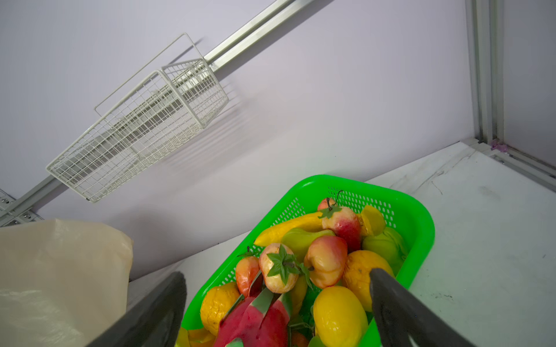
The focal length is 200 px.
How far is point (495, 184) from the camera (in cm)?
32.2
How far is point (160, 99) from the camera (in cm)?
39.3
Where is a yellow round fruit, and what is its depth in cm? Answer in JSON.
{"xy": [338, 312], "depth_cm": 20.8}
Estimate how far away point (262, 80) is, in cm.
39.8
